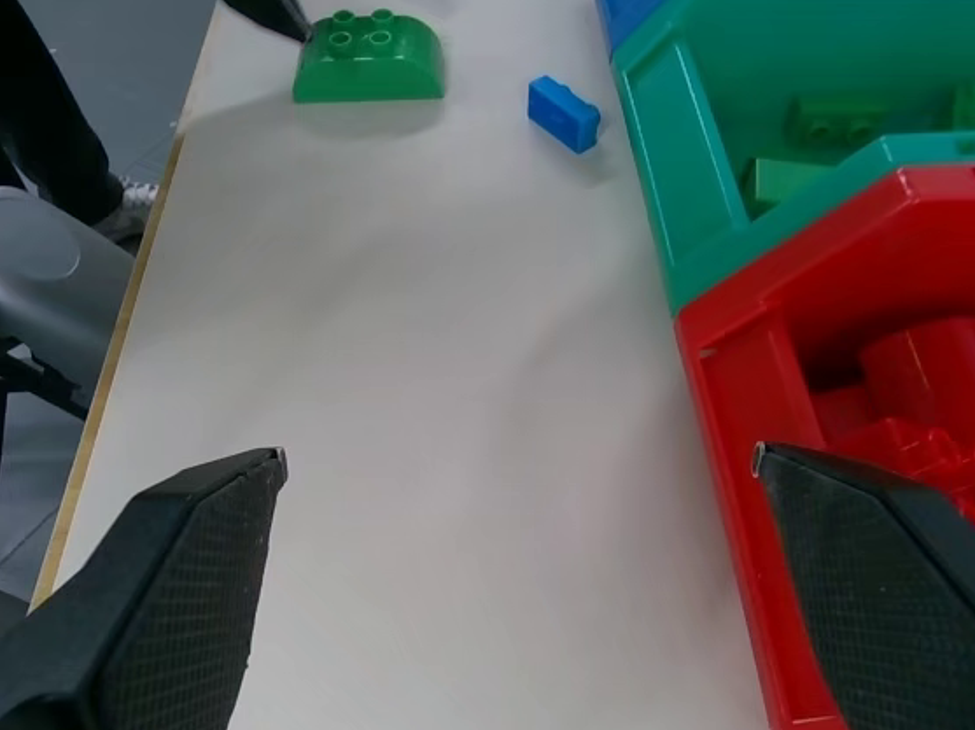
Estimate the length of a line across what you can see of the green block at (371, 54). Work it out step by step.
True span ~ 6.0 cm
Endpoints: (300, 57), (442, 53)
Span in the image = sqrt((442 - 300)**2 + (57 - 53)**2) = 142 px
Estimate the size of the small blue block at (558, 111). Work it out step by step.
True span ~ 3.3 cm
Endpoints: (529, 91), (596, 137)
Span in the image = sqrt((596 - 529)**2 + (137 - 91)**2) = 81 px
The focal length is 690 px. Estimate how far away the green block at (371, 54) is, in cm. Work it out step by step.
Distance from the camera = focal length * true span / span in the image = 690 * 6.0 / 142 = 29.2 cm
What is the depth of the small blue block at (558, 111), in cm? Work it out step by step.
Distance from the camera = focal length * true span / span in the image = 690 * 3.3 / 81 = 28.1 cm
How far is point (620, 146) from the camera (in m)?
0.274
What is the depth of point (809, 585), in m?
0.088
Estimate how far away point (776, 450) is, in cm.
9.8
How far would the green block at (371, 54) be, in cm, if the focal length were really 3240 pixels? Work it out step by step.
Distance from the camera = focal length * true span / span in the image = 3240 * 6.0 / 142 = 136.9 cm
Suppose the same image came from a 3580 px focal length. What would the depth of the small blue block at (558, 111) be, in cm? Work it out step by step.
Distance from the camera = focal length * true span / span in the image = 3580 * 3.3 / 81 = 145.9 cm
